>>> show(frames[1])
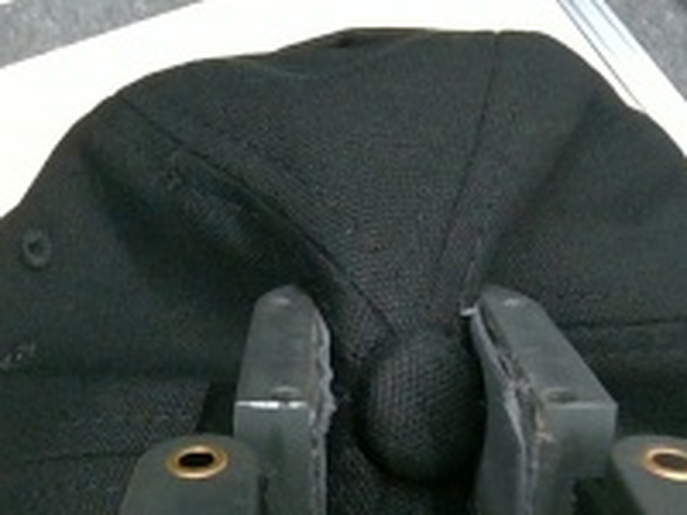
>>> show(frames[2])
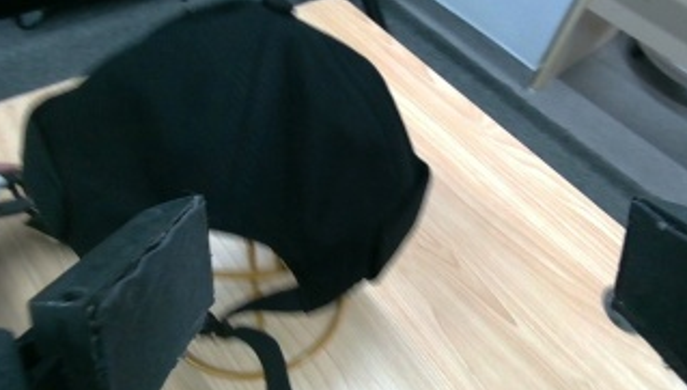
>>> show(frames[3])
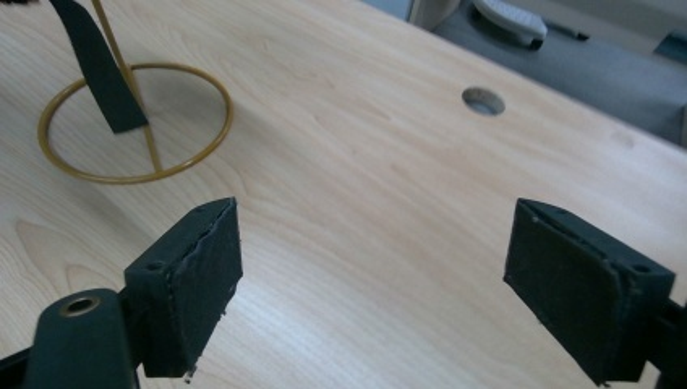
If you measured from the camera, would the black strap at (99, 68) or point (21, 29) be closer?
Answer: The black strap at (99, 68)
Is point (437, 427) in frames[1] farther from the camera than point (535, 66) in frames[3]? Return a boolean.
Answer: False
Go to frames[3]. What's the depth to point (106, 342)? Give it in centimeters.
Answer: 5.3 cm
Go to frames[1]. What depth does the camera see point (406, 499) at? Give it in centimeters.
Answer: 9.8 cm
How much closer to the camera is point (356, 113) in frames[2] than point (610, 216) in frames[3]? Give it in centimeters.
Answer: 10.2 cm
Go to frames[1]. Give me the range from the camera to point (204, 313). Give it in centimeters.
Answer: 12.7 cm
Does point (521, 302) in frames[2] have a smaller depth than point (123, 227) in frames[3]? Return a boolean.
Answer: False
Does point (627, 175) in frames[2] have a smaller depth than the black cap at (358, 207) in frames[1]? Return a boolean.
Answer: False
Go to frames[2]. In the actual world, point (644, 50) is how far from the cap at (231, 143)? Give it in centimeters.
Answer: 196.1 cm
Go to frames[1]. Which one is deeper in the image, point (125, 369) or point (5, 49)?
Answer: Point (5, 49)
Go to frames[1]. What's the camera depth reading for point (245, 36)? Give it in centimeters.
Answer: 50.1 cm
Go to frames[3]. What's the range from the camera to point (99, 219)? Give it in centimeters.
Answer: 25.5 cm
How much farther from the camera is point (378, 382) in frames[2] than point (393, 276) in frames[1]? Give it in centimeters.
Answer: 26.4 cm
